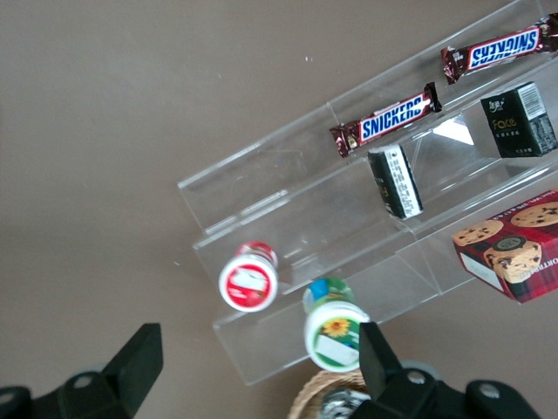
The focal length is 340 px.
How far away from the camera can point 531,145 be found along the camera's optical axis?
33.5 cm

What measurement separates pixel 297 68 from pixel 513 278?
1.175ft

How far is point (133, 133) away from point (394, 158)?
0.359m

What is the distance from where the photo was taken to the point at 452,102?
0.455 m

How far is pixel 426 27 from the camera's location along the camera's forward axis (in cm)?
45.3

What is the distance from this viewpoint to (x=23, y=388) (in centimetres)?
9.5

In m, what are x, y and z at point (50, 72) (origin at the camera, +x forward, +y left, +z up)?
(0.468, 0.328, 0.193)

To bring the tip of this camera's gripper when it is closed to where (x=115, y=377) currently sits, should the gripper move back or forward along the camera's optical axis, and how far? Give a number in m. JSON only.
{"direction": "back", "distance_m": 0.050}

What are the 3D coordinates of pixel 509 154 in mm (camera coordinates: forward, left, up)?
(372, -253, 63)

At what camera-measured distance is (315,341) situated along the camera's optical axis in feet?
0.878

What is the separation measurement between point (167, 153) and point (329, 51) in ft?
0.874

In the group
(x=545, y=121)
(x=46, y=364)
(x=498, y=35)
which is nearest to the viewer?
(x=545, y=121)

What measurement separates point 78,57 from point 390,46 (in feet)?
1.418

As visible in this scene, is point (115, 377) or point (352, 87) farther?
point (352, 87)

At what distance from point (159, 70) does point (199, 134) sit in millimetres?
103

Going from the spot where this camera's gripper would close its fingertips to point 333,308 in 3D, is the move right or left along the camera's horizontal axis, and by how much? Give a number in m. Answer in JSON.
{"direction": "right", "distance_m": 0.050}

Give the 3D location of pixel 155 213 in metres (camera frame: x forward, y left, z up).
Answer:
(0.492, 0.187, -0.005)

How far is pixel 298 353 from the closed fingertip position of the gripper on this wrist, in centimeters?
24.4

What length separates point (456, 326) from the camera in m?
0.507

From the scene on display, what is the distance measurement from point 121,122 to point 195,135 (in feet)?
0.353

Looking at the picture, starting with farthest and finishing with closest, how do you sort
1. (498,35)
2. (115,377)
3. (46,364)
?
(46,364) → (498,35) → (115,377)

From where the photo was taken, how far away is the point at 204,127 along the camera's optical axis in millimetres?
475

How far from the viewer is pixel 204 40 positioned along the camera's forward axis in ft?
1.508

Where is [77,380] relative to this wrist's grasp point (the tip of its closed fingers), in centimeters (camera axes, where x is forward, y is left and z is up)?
(-6.0, 4.9, 0.5)

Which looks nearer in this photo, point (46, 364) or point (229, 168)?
point (229, 168)

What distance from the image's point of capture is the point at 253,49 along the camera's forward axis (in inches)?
18.12
